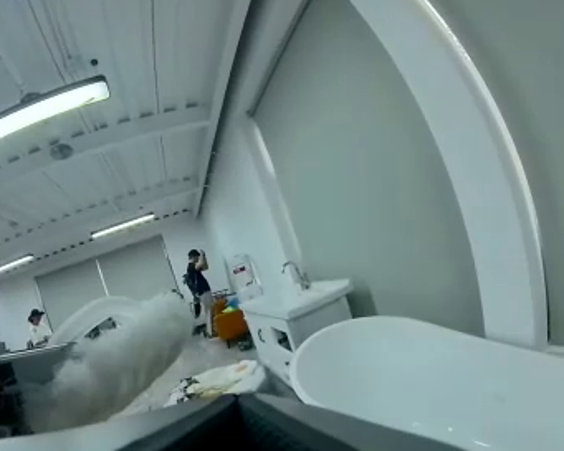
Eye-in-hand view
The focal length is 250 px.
Question: Answer this for the image: the surface at (407, 91) closer to the camera than the surface at (204, 141)? Write 1 for yes and 0 for no.
Answer: 1

Question: What's the z-distance of the surface at (344, 341) from the camera in m? No need to be exact.
Answer: 1.1

Question: What's farther from the viewpoint: the surface at (105, 106) or the surface at (460, 189)?
Answer: surface at (105, 106)

